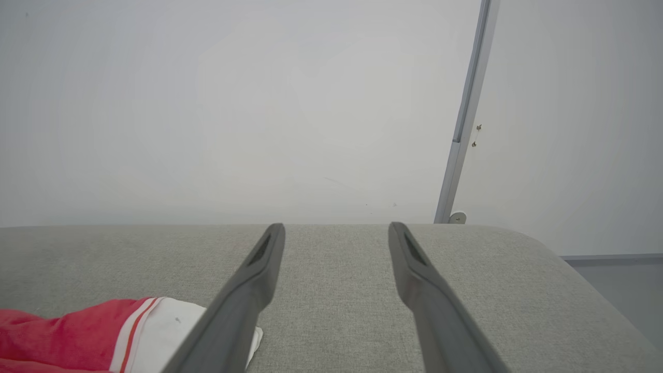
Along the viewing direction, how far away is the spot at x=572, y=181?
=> Depth: 62.9 centimetres.
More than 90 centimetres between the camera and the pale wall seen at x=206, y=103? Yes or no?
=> no
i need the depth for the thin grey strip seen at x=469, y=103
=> I'd estimate 53.1 centimetres.
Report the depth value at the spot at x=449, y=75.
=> About 45.6 centimetres from the camera.
